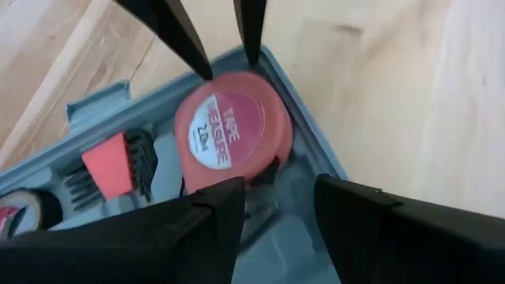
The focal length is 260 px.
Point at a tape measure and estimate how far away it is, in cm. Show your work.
Position in the image: (233, 127)
Edge pixels: (176, 140), (289, 116)
Span in pixels = sqrt((289 - 176)^2 + (140 - 116)^2) = 116 px
Physical span: about 6.0 cm
Distance from the camera = focal length * physical span / span in pixels = 260 * 6.0 / 116 = 13.4 cm
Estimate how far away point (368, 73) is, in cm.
15.3
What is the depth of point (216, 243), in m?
0.065
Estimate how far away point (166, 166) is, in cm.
14.5
